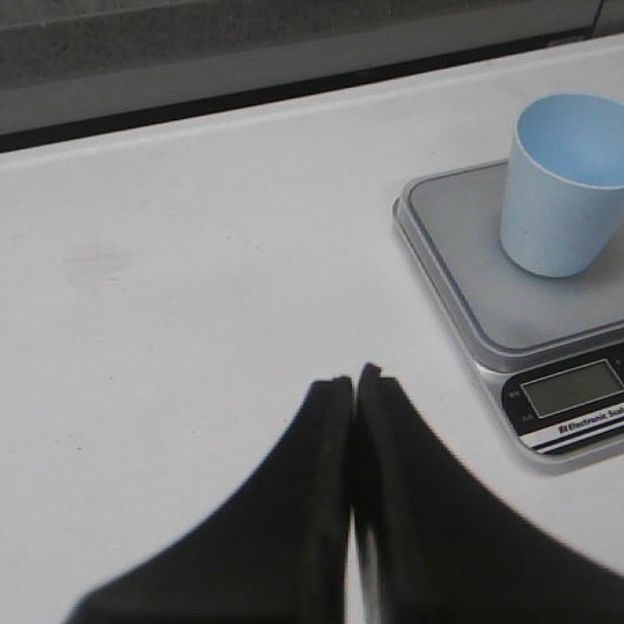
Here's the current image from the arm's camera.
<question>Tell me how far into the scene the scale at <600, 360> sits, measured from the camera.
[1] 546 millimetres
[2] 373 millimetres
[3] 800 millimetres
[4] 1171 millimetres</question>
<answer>[2] 373 millimetres</answer>
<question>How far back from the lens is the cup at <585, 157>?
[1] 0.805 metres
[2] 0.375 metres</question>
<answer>[2] 0.375 metres</answer>
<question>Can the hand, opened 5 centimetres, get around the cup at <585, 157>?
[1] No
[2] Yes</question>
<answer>[1] No</answer>
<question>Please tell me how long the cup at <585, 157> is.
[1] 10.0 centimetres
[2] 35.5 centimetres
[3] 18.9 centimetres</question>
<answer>[1] 10.0 centimetres</answer>
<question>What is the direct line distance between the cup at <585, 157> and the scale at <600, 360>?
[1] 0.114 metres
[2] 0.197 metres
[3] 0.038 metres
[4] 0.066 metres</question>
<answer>[1] 0.114 metres</answer>
